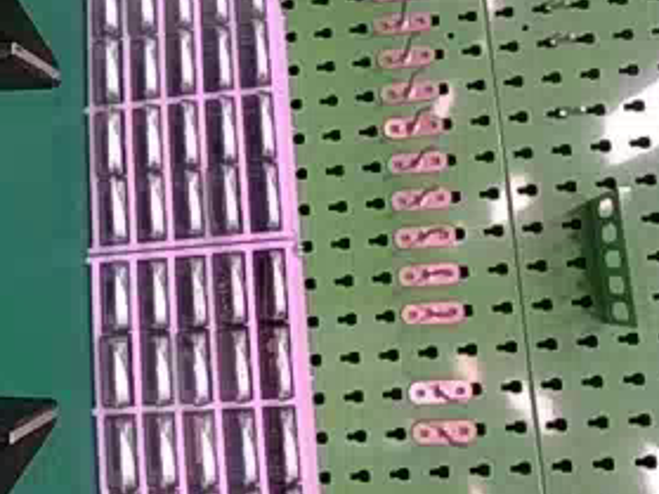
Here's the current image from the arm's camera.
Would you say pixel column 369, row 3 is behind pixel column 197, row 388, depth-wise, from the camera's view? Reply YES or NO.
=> YES
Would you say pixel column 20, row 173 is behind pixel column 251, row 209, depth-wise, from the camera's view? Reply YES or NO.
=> NO
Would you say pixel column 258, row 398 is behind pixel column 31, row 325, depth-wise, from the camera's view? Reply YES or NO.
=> YES
